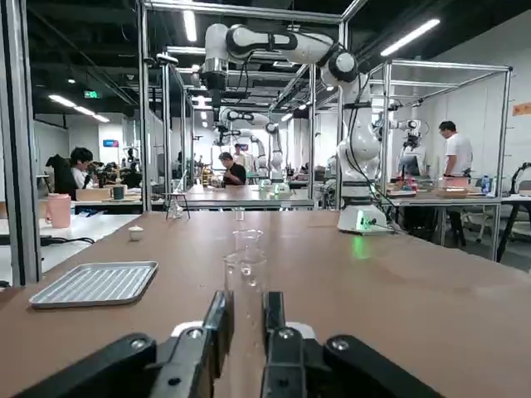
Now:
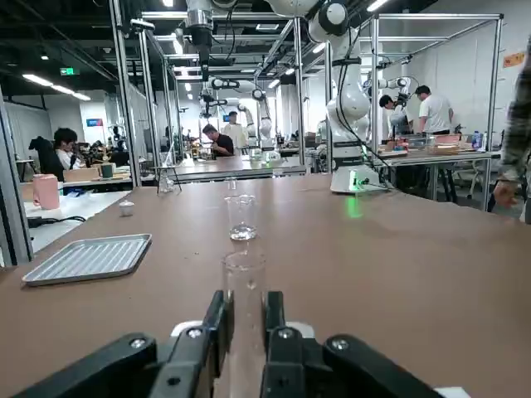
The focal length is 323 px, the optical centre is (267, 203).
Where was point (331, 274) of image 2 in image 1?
[334, 318]
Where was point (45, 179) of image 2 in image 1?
[59, 198]
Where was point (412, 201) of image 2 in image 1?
[419, 245]
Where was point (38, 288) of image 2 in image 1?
[43, 311]
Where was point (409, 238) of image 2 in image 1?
[415, 285]
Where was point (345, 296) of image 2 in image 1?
hidden
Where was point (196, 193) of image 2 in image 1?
[204, 221]
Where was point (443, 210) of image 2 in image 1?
[450, 256]
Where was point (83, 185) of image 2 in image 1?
[94, 205]
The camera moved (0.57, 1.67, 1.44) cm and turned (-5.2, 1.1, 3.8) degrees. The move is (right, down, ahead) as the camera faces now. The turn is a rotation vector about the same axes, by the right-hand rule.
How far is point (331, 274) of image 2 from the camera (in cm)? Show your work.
Same point in image 1: (334, 318)
Lens distortion: small
Corrected for the turn = (334, 318) rotated by (5.2, -1.1, -3.8) degrees = (332, 281)
Disparity in y = 281 - 274 = 7 px, too small to triangulate
Estimated depth: about 55.5 cm
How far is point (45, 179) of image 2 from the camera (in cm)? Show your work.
Same point in image 1: (59, 198)
Lens distortion: small
Corrected for the turn = (59, 198) rotated by (5.2, -1.1, -3.8) degrees = (48, 183)
Disparity in y = 183 - 179 = 4 px, too small to triangulate
Estimated depth: about 138.9 cm
